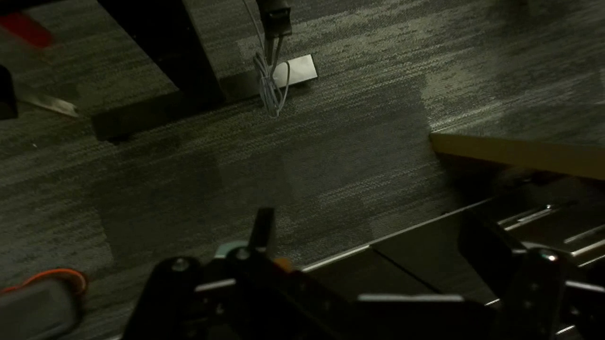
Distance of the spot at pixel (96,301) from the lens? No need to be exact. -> 96 centimetres from the camera.
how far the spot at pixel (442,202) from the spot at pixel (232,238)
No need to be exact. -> Roughly 65 centimetres in a straight line.
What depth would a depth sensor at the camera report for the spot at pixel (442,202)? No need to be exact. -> It's roughly 108 centimetres from the lens.
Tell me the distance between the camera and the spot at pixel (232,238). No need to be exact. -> About 101 centimetres from the camera.
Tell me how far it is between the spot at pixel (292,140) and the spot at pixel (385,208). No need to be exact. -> Somewhere around 35 centimetres.
